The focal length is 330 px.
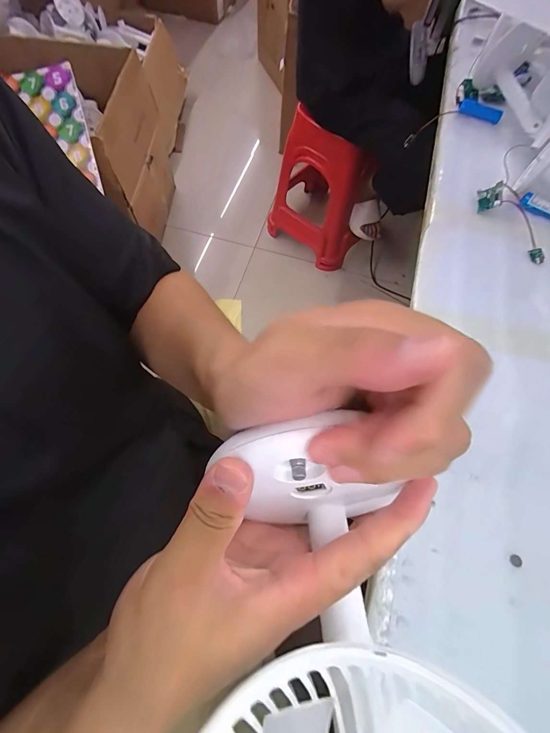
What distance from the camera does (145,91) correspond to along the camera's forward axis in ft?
4.001

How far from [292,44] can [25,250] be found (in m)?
1.731

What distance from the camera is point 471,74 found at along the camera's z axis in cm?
54.2

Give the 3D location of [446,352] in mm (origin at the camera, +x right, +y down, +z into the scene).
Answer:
(46, -4, 91)

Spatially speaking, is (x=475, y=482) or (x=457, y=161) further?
(x=457, y=161)

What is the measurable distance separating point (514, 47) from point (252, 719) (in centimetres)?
73.3

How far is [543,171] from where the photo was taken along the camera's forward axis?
16.64 inches

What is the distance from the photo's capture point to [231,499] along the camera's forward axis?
135 millimetres

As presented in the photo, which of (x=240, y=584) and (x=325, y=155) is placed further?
(x=325, y=155)

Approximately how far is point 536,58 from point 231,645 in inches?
30.79

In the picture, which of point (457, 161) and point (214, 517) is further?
point (457, 161)

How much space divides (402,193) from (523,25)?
0.690 meters

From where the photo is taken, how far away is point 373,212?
4.058ft

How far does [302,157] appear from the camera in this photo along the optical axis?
1166mm

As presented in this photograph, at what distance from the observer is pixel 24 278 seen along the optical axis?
17.4 centimetres

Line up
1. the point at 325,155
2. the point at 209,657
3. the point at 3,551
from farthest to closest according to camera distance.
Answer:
the point at 325,155 > the point at 3,551 > the point at 209,657

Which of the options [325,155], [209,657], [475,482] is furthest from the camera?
[325,155]

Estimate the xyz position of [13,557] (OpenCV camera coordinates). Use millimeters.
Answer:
(-136, 99, 174)

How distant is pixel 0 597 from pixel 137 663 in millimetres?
101

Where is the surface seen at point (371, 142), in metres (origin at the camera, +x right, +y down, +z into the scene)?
(0.271, -0.627, 0.937)

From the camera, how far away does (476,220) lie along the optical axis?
1.568ft

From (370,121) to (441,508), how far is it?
929 millimetres

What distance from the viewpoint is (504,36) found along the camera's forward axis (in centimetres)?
43.0
